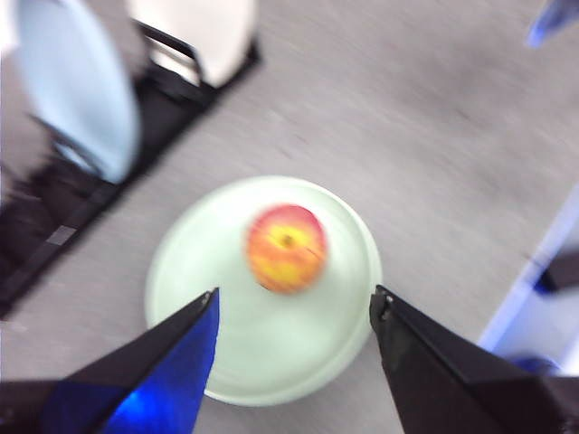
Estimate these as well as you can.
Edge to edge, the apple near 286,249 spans 63 mm.
